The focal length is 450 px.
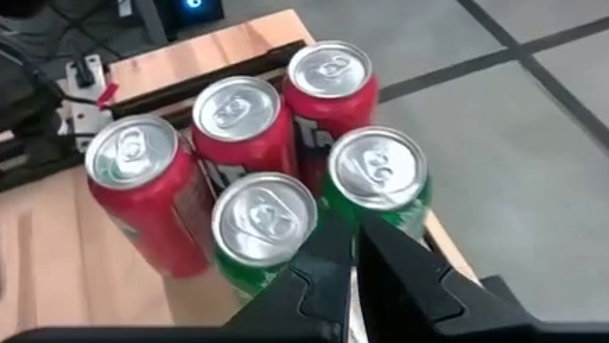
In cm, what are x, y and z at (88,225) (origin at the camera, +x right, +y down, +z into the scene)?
(-26.2, 6.5, 55.9)

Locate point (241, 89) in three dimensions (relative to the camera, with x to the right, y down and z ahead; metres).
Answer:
(-0.040, -0.053, 0.291)

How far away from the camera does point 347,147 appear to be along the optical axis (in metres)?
0.256

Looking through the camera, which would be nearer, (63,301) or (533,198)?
(63,301)

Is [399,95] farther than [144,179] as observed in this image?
Yes

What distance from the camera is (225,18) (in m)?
2.179

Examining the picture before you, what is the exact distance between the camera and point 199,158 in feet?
0.941

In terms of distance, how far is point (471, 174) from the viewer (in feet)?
5.052

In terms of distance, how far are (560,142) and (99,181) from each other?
5.507 feet

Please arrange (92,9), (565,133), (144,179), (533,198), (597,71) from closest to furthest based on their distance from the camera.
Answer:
(144,179), (533,198), (565,133), (597,71), (92,9)

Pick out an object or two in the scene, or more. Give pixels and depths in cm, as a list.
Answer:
- green cans [378, 170]: 24.3 cm

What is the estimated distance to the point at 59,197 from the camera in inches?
23.17

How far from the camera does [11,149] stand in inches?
24.26

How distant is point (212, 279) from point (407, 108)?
59.43 inches

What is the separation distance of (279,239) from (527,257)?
1336 mm

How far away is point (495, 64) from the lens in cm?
183.3

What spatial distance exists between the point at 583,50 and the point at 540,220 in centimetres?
88.6

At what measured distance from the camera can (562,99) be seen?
66.52 inches
